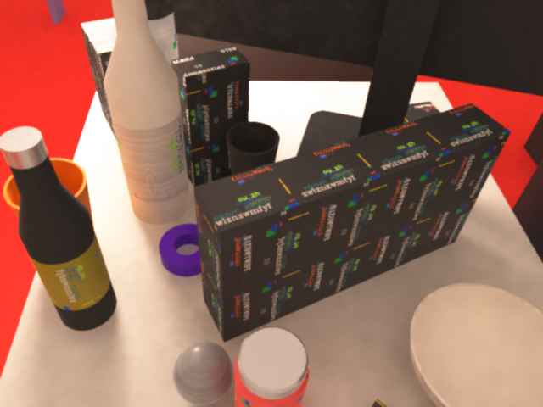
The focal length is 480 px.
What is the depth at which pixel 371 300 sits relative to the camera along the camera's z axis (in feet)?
1.79

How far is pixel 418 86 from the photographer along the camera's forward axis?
87.5 centimetres

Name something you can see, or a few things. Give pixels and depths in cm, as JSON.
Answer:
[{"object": "ball", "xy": [203, 373], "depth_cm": 42.1}, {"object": "box", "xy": [211, 108], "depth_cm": 58.4}, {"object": "cup", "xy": [251, 142], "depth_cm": 63.7}]

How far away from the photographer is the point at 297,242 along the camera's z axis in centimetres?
43.7

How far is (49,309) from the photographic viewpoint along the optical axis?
517mm

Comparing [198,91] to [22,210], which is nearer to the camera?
[22,210]

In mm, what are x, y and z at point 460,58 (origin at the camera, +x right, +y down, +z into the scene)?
(233, -179, 588)

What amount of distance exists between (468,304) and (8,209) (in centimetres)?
183.1

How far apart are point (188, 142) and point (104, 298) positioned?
22.3 cm

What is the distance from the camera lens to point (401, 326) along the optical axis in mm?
525

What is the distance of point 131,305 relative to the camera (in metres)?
0.53

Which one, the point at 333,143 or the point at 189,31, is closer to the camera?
the point at 189,31

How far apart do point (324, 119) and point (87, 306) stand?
1.532 feet

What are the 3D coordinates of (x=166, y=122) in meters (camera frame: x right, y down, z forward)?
(-0.112, -0.087, 0.510)

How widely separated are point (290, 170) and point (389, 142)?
108mm

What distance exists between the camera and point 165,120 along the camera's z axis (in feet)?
1.67

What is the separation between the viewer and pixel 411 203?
0.49 m
